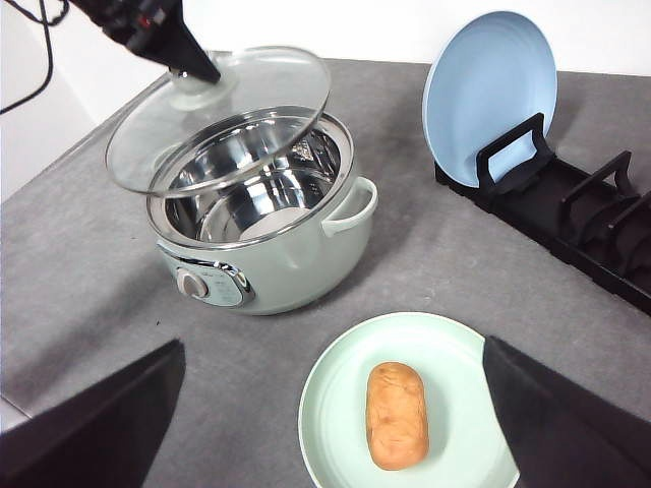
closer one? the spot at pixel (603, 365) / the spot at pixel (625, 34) spot at pixel (603, 365)
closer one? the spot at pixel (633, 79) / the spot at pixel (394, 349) spot at pixel (394, 349)
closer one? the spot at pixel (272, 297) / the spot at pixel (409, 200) spot at pixel (272, 297)
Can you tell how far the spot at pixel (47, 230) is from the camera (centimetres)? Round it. 74
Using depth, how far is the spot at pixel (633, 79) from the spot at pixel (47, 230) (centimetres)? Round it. 93
